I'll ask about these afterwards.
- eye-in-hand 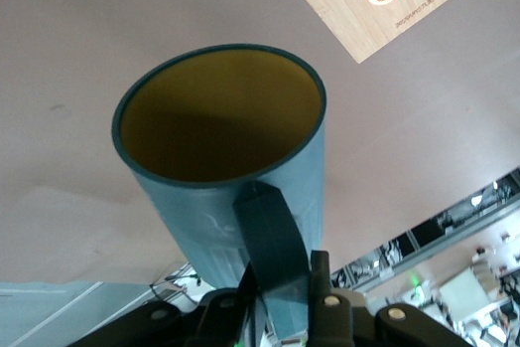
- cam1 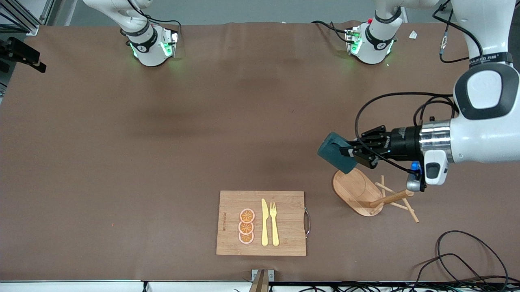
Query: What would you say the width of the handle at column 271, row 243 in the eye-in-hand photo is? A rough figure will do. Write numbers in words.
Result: two centimetres
